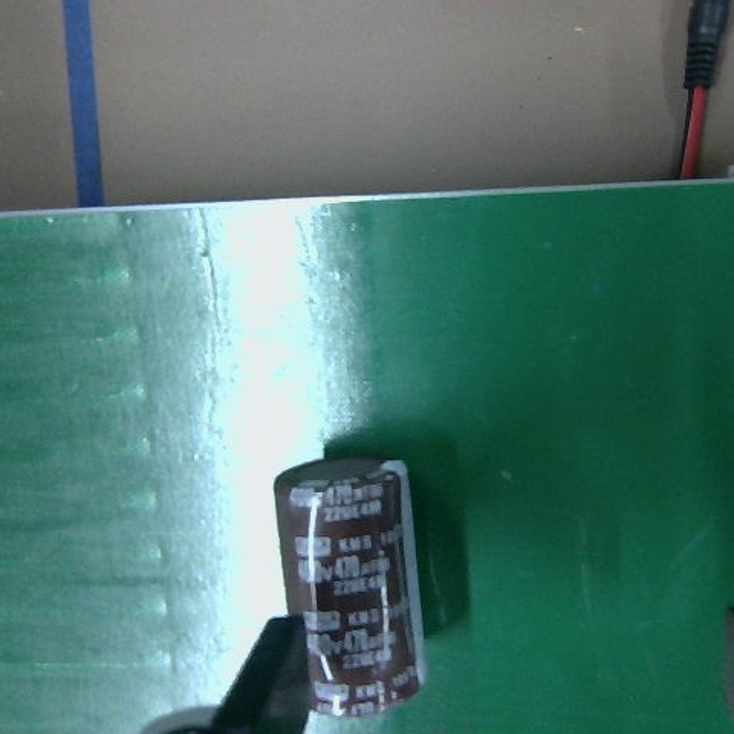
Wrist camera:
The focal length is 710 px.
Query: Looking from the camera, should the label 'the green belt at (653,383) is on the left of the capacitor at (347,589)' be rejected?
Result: yes
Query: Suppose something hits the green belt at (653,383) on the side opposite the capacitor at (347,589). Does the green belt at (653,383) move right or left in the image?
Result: left
